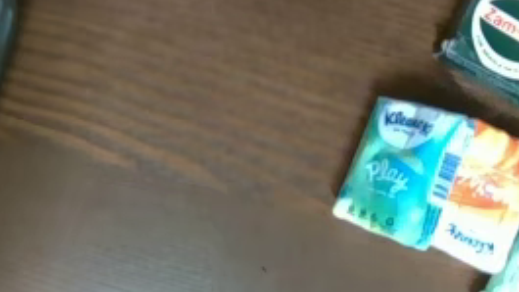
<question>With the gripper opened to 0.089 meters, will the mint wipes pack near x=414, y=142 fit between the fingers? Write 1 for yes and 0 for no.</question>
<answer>1</answer>
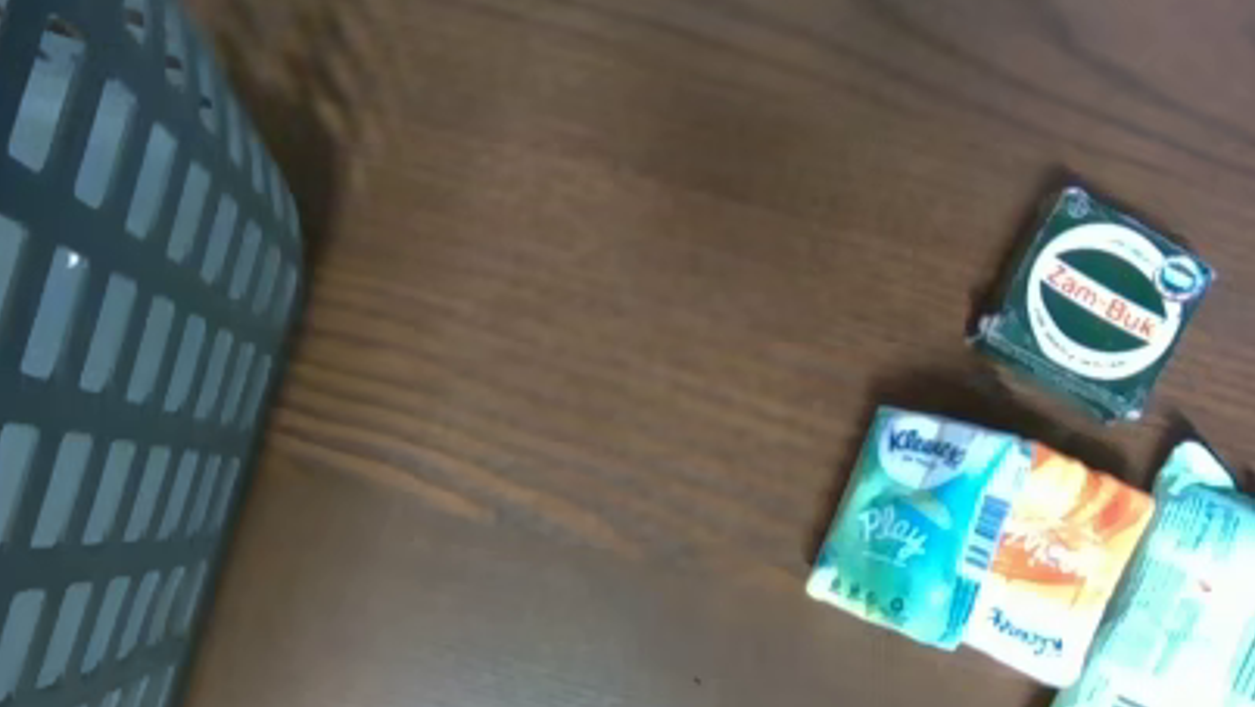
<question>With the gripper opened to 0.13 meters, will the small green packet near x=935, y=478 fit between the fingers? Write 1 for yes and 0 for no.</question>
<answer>1</answer>
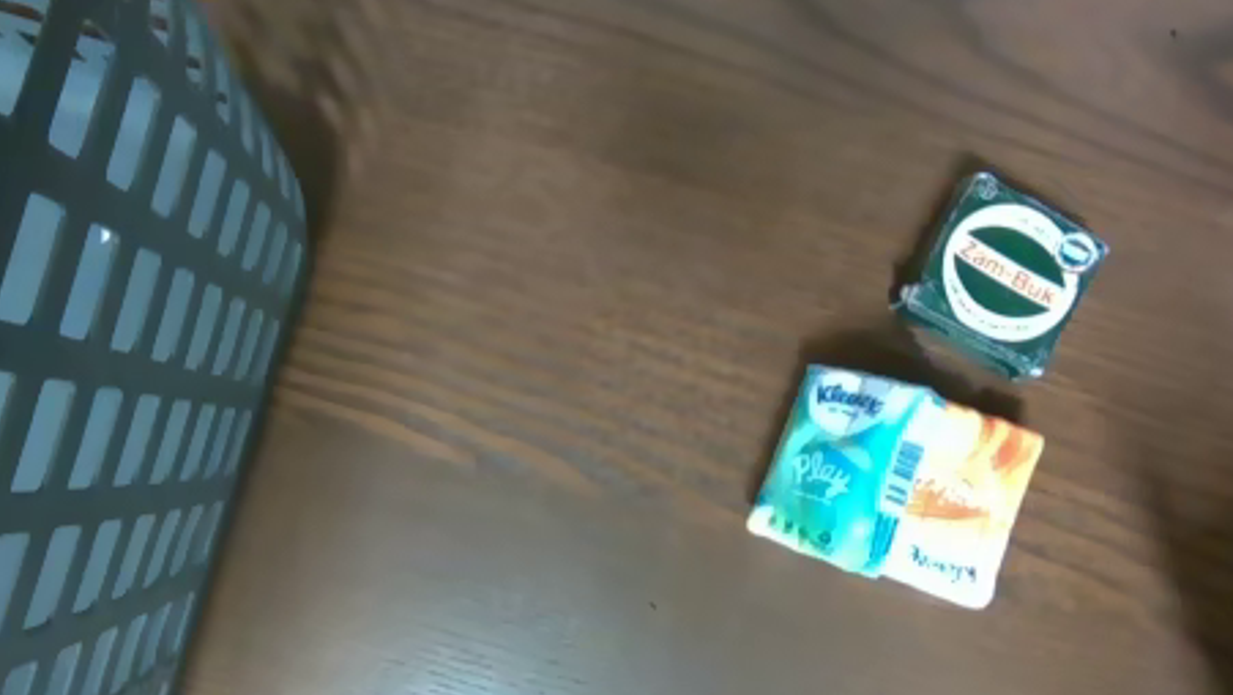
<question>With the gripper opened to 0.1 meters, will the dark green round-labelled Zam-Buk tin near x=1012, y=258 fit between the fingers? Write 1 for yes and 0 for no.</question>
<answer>1</answer>
